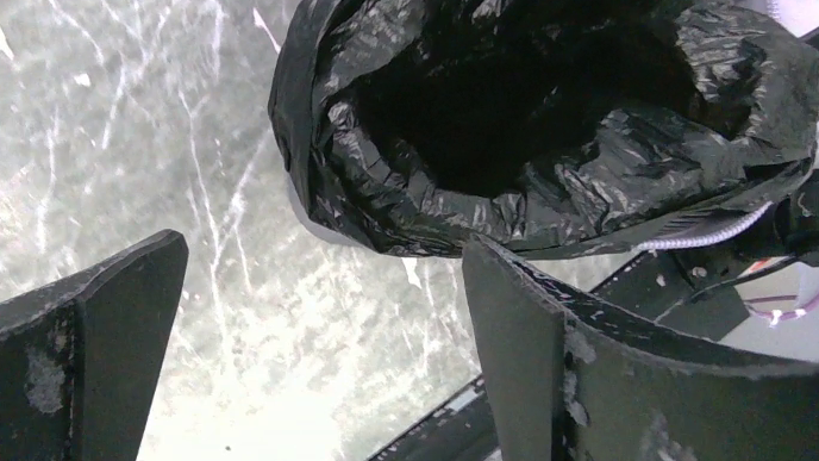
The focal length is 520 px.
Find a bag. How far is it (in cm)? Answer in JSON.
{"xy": [538, 97], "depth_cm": 42.2}
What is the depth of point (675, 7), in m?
0.26
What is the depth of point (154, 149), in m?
0.48
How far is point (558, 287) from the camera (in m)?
0.10
